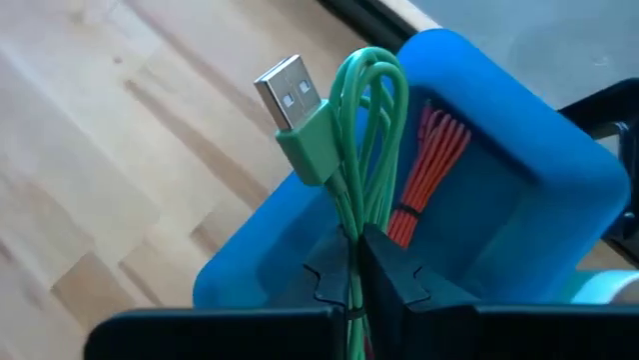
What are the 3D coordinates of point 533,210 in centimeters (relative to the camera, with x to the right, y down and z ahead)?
(12.6, 1.8, 19.5)

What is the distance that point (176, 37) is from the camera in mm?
240

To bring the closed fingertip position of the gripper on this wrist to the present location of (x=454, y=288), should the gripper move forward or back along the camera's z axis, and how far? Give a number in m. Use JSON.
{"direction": "back", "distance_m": 0.045}

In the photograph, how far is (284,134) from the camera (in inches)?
3.09

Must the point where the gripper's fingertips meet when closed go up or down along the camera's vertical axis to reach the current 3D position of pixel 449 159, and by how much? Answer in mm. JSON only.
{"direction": "up", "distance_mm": 32}

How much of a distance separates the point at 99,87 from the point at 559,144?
0.302 m

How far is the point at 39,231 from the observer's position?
0.737 feet

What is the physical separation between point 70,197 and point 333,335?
264 mm

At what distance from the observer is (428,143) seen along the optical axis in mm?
196

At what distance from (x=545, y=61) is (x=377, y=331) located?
0.292 metres

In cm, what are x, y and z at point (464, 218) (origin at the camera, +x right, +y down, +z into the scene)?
(9.1, 2.4, 21.2)

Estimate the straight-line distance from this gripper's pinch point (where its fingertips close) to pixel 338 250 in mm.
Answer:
28

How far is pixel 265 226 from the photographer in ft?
0.542

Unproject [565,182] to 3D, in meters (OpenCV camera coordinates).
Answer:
(0.135, 0.001, 0.181)

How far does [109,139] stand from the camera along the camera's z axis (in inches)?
9.11

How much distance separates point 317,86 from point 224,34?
0.081 metres

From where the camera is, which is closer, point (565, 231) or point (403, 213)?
point (565, 231)

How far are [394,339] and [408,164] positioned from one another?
5.82 inches

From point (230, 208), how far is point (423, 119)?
0.141 m

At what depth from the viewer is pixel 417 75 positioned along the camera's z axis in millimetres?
172

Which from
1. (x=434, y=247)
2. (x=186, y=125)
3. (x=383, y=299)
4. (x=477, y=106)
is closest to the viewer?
(x=383, y=299)

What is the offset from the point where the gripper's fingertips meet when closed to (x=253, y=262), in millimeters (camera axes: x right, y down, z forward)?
(-47, 22, 54)

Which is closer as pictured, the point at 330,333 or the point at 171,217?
the point at 330,333

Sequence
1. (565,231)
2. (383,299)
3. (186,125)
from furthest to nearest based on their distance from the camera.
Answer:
(186,125), (565,231), (383,299)

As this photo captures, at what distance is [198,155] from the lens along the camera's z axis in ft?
0.749

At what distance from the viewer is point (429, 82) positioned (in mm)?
181

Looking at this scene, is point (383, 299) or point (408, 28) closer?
point (383, 299)
